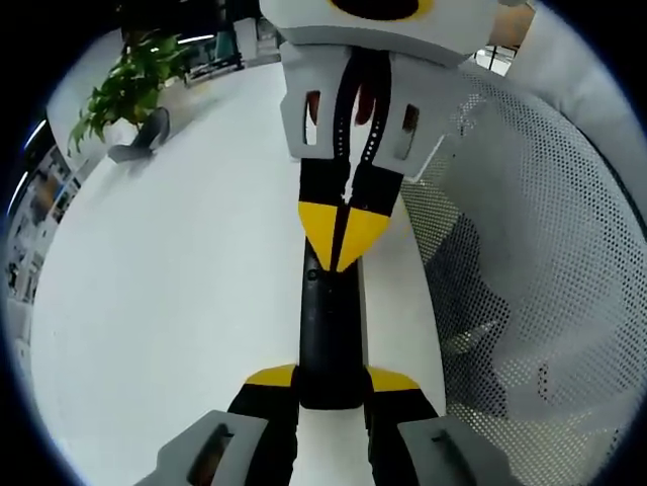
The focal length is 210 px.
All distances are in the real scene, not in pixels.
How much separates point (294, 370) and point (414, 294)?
0.331 ft

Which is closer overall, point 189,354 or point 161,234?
point 189,354

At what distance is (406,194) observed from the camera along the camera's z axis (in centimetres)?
20.7

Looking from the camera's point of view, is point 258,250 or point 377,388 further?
point 258,250

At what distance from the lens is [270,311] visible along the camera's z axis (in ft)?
0.472

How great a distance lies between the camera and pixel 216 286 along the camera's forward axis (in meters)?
0.153

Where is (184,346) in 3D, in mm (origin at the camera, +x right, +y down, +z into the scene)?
(-117, 67, 126)

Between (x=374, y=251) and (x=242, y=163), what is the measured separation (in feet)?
0.655

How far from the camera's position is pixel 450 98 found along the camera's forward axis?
0.067 meters

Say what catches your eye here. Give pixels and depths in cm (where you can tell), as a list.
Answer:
- potted plant (126, 86)
- white table (172, 284): 15.2 cm
- slim black remote (329, 324): 12.5 cm

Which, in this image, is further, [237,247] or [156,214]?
[156,214]

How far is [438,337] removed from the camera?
13.5cm

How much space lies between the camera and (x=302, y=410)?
109 millimetres

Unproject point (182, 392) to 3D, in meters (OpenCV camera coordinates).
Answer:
(-0.116, 0.100, 0.108)

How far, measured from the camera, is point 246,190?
206 mm

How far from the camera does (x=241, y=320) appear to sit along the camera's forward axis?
140 mm

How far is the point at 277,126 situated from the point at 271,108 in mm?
104

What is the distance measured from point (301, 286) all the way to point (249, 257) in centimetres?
5.2
